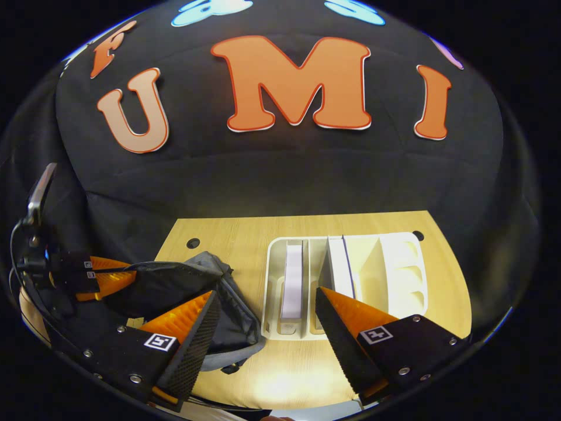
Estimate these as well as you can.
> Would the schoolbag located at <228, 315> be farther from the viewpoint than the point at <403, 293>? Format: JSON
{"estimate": true}
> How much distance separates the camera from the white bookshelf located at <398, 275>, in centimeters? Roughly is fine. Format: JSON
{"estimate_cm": 32}
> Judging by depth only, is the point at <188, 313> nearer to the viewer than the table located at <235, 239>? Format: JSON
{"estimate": true}
